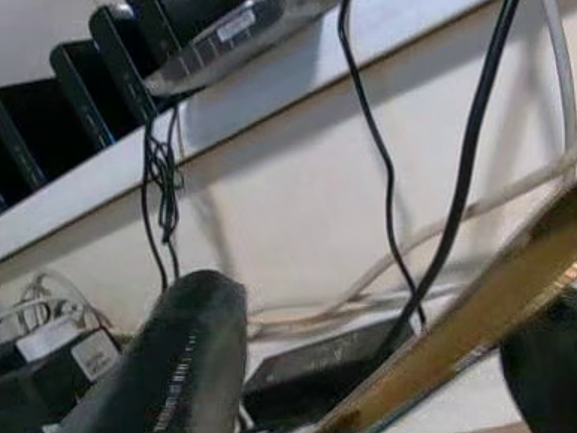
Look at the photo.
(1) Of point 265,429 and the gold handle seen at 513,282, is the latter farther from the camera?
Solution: No.
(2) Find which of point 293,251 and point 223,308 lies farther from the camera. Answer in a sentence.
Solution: Point 293,251 is deeper.
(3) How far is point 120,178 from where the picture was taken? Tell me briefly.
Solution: Estimated at 0.502 metres.
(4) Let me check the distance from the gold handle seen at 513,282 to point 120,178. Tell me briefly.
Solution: Around 0.459 metres.
